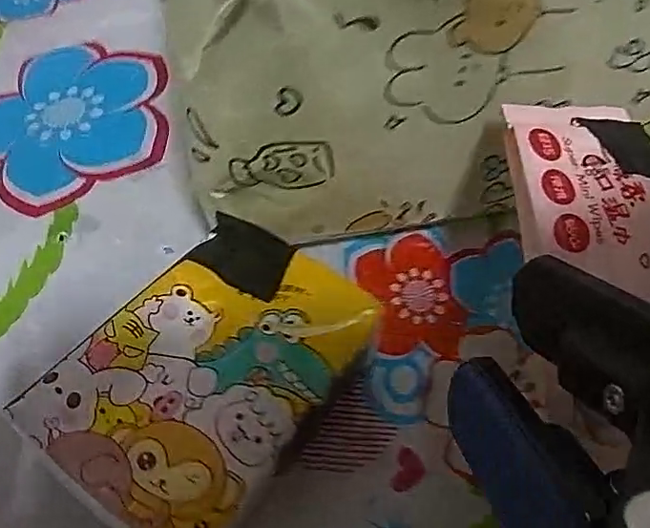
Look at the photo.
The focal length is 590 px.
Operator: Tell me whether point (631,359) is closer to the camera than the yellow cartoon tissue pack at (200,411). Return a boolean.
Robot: True
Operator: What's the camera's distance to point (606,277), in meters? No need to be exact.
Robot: It's about 0.11 m away.
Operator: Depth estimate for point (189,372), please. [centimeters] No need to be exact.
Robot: It's 12 cm away.
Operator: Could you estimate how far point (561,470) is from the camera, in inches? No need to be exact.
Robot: The camera is 3 in from point (561,470).
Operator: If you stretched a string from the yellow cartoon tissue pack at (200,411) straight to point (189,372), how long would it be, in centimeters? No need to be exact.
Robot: It's about 1 cm.
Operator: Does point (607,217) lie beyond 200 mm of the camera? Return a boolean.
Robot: False
